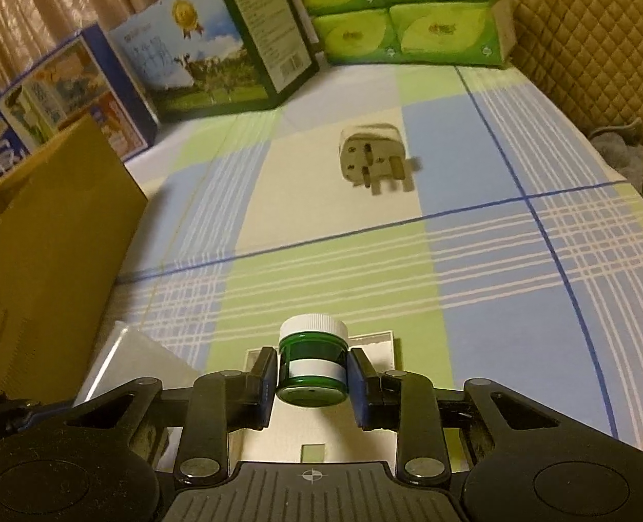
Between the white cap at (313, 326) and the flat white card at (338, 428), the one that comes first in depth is the white cap.
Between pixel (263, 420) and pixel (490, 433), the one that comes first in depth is pixel (490, 433).
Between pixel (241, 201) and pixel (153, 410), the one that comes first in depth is pixel (153, 410).
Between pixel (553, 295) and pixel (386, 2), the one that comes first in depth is pixel (553, 295).
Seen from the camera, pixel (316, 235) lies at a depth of 283 mm.
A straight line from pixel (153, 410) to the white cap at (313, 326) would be 73 mm long.
